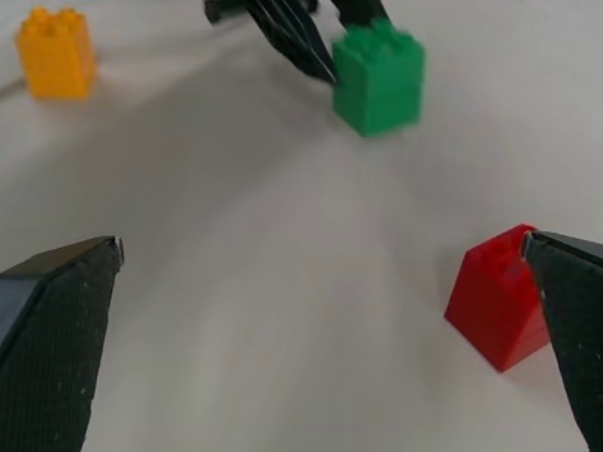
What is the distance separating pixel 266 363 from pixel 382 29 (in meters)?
0.18

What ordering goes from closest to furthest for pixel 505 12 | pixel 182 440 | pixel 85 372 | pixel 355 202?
pixel 85 372 → pixel 182 440 → pixel 355 202 → pixel 505 12

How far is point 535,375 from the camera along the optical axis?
0.699ft

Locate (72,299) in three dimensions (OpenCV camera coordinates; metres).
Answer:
(-0.031, 0.010, 0.081)

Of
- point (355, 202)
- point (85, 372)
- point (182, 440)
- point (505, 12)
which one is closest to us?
point (85, 372)

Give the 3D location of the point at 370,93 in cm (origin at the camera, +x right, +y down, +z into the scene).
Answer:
(3.5, -6.7, 29.8)

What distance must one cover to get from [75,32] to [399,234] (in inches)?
8.03

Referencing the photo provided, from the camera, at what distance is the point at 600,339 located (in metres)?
0.08

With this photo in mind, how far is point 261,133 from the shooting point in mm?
312

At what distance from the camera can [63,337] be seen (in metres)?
0.08

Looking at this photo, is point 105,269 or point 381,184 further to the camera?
point 381,184

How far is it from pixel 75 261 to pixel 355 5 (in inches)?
11.48

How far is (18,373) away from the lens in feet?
0.21

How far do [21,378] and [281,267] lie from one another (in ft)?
0.60

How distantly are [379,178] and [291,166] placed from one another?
0.144 ft

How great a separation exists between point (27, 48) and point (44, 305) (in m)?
0.29

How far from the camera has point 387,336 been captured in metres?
0.22

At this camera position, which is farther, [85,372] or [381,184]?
[381,184]

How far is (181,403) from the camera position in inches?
7.90

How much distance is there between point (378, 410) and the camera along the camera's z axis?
0.20 meters

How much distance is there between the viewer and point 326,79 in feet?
1.03

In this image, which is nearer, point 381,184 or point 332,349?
point 332,349

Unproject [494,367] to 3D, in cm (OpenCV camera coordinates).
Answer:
(6.9, 5.1, 21.4)
